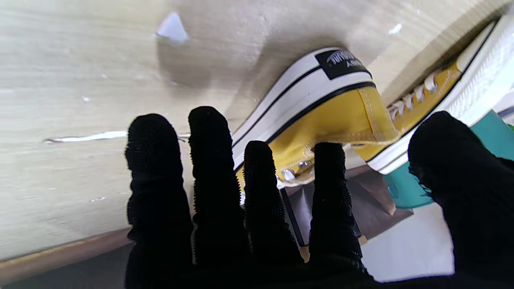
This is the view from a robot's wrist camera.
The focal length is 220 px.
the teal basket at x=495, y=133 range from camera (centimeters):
38.5
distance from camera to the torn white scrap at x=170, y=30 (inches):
3.8
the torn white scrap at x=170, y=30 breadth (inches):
0.4
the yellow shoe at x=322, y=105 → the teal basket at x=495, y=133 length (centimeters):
45.6
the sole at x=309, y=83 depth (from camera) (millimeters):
138
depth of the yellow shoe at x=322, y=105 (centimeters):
13.4
